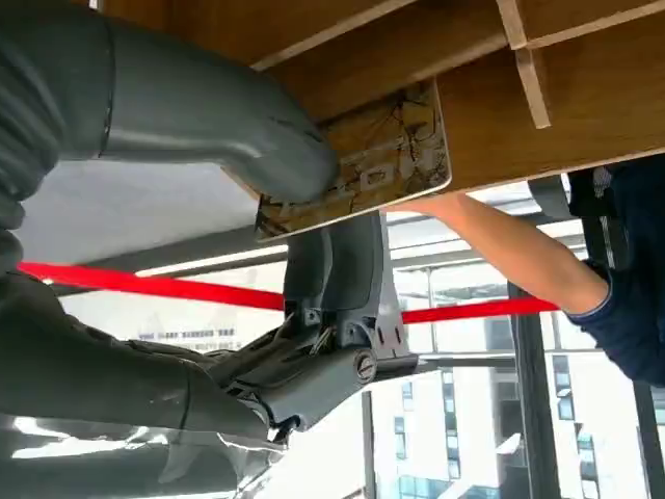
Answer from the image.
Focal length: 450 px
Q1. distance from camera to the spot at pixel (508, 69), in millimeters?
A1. 137 millimeters

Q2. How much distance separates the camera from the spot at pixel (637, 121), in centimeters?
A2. 11.6 centimeters

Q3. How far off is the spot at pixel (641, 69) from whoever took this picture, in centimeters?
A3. 11.8 centimeters

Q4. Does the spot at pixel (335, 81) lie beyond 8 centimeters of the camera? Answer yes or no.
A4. Yes

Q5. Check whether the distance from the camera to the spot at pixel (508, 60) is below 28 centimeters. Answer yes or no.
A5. Yes

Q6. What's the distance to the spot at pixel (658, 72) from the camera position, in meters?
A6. 0.116 meters

